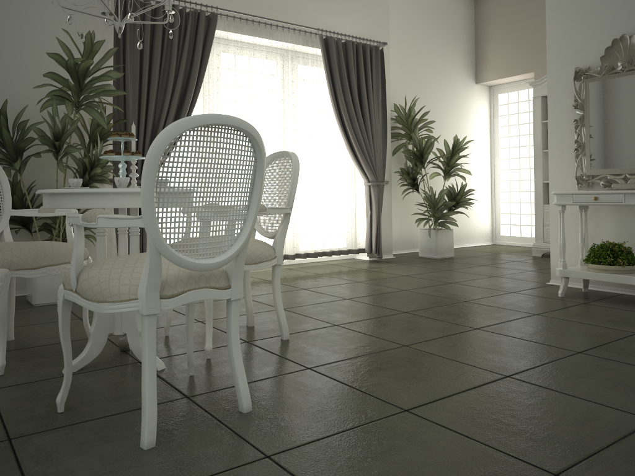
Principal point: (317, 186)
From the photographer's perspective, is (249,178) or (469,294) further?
(469,294)

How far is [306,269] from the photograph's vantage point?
5.92 meters

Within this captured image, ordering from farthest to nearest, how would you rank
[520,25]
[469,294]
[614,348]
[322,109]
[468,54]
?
[468,54] → [520,25] → [322,109] → [469,294] → [614,348]

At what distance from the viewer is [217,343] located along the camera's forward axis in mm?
2943

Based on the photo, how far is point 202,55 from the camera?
5278 mm

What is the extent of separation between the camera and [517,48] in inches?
311

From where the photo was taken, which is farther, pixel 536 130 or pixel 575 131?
pixel 536 130

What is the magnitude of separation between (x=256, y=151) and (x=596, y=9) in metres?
3.79

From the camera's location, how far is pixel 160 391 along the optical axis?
2227 mm

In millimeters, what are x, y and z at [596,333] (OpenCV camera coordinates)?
(1564, 826, 3065)

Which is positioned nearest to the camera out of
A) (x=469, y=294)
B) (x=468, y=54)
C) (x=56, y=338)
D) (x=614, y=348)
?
(x=614, y=348)

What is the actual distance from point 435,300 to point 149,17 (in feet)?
11.3

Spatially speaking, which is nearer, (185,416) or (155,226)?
(155,226)

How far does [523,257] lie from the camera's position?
6.80 m

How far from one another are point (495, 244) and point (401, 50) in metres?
3.40

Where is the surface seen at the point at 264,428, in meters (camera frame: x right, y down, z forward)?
(-0.18, 0.82, 1.86)

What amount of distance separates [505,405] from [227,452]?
1042 mm

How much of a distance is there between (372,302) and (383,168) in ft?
9.36

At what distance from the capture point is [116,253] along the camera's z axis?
491 centimetres

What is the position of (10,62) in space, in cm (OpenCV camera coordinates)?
(-252, -101, 450)

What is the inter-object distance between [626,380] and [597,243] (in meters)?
2.40

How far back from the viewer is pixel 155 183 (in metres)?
1.70

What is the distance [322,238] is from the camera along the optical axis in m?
6.23
